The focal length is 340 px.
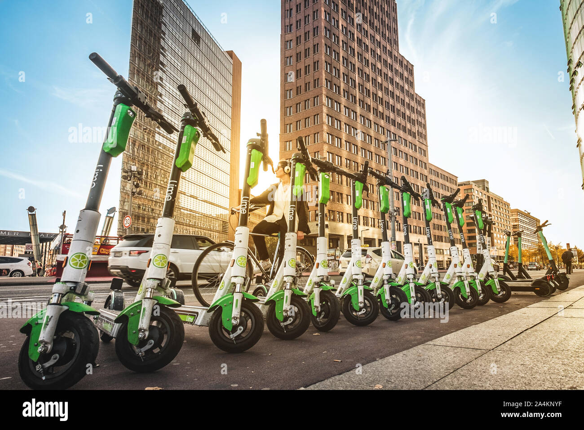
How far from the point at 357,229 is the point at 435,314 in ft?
7.58

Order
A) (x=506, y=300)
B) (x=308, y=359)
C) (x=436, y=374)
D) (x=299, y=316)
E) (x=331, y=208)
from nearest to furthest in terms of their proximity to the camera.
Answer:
(x=436, y=374), (x=308, y=359), (x=299, y=316), (x=506, y=300), (x=331, y=208)

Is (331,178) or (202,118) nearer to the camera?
(202,118)

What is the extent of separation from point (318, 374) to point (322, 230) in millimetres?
2743

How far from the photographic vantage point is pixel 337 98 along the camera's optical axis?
2333 inches

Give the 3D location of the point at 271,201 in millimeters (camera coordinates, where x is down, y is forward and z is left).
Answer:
(-209, 5340, 323)

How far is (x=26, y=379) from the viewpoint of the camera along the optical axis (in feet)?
6.97

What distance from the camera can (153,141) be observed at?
76.5 metres

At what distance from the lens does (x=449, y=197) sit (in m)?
8.75

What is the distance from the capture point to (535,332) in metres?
3.99

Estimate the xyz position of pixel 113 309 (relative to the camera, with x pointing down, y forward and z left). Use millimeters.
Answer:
(973, 3482, 1833)

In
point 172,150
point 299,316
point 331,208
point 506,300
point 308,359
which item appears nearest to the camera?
point 308,359

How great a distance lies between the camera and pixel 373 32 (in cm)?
7412

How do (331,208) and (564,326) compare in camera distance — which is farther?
(331,208)

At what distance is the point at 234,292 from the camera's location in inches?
130

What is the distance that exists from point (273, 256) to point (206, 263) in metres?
1.19

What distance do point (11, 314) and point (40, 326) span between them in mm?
4603

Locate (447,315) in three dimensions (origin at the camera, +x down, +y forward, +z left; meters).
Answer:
(1.79, 6.02, -2.77)

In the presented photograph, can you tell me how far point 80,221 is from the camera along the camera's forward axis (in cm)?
254

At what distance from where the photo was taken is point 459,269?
7094 mm

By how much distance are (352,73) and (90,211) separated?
69210 mm

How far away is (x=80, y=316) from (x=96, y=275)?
17794 mm
